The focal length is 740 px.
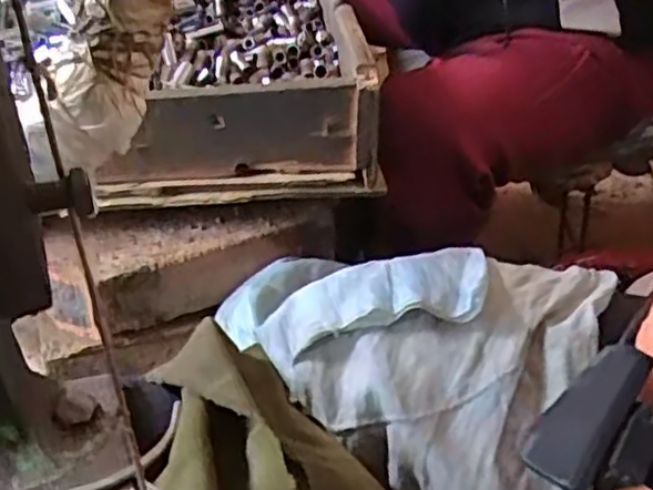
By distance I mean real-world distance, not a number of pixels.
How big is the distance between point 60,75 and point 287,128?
0.20 meters

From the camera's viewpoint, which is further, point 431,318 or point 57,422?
point 431,318

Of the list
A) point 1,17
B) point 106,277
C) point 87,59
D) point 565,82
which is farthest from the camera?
point 565,82

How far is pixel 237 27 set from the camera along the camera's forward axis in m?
0.66

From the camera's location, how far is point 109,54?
0.31 m

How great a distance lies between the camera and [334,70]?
1.851 feet

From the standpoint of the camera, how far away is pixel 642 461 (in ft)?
1.10

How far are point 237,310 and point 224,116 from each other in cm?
13.1

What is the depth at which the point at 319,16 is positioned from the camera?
2.198ft

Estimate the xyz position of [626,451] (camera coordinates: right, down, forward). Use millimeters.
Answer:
(128, 88, 334)

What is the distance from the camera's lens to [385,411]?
0.38m

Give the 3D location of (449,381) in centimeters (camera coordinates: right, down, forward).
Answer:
(6.2, 6.9, 39.1)

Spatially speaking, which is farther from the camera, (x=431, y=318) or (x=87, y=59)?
(x=431, y=318)

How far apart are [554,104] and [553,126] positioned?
0.02 m

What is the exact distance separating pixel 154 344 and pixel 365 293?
200 millimetres

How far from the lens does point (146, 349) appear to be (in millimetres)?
552

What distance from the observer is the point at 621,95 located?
710 mm

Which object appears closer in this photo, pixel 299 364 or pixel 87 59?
pixel 87 59

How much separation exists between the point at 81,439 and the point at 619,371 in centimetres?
25.4

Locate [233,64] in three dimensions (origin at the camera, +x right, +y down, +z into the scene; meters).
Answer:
(-0.072, -0.139, 0.560)

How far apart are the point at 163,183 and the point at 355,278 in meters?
0.16

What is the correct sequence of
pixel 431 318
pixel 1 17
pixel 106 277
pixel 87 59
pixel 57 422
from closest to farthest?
pixel 87 59
pixel 57 422
pixel 431 318
pixel 106 277
pixel 1 17

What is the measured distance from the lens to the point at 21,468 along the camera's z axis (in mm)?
348
